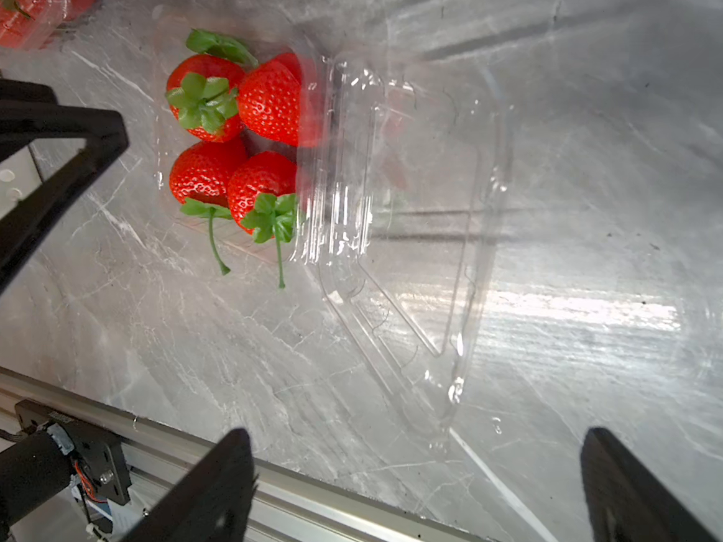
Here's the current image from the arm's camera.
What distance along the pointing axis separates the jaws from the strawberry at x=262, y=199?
112 millimetres.

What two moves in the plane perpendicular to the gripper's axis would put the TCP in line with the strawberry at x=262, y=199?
73 millimetres left, 7 millimetres up.

